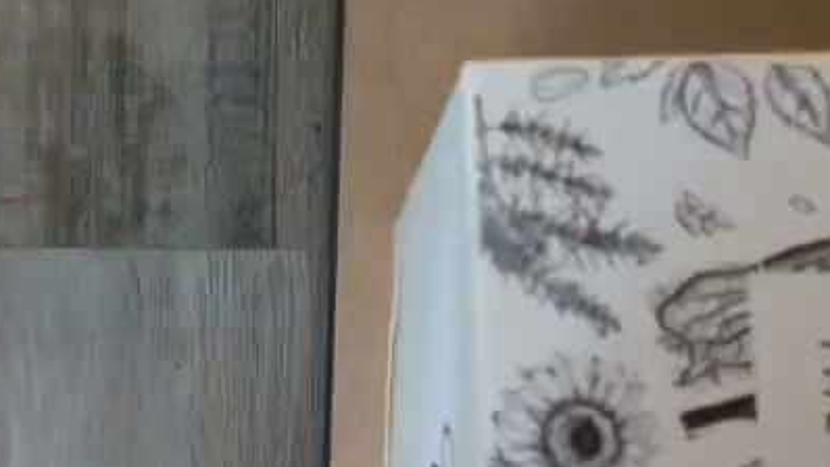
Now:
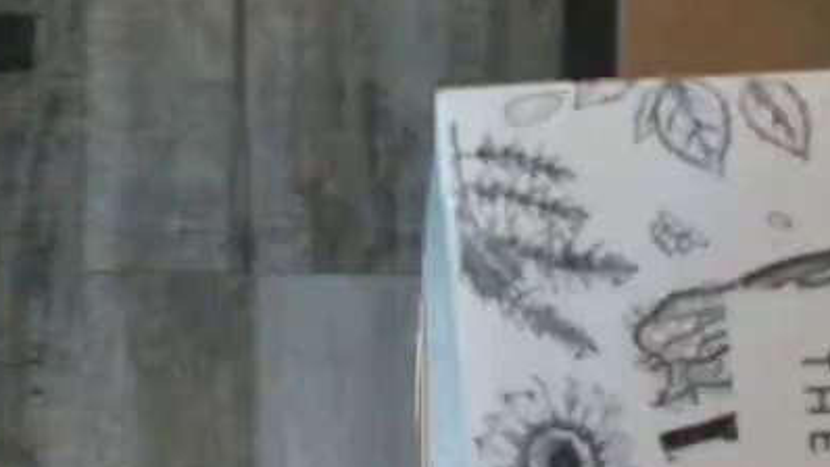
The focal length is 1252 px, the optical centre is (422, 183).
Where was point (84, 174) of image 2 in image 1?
out of view
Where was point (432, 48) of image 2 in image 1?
[190, 1]
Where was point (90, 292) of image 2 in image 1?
out of view
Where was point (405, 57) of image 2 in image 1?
[159, 11]
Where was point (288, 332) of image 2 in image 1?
[17, 312]
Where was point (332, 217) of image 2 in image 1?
[71, 186]
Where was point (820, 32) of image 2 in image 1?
out of view
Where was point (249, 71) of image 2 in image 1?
out of view
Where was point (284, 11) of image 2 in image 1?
out of view
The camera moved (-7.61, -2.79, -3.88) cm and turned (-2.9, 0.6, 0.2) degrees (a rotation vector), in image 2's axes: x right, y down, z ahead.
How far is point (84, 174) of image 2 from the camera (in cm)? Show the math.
Match in image 1: out of view, so can't triangulate
Depth by eye ≈ 39.2 cm
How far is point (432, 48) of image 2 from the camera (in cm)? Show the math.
Match in image 1: (190, 1)
Lens distortion: small
Corrected for the turn = (190, 1) rotated by (2.9, -0.6, -0.2) degrees = (174, -64)
Shift in x = 174 - 432 = -258 px
Pixels from centre = 174 - 422 = -248 px
Depth = (focal length × move right - pixels from centre × move ahead) / shift = (1252 × (-7.61) - (-248) × (-3.88)) / (-258) = (-9527.72 - 962.24) / (-258) = -10489.96 / (-258) = 40.7 cm
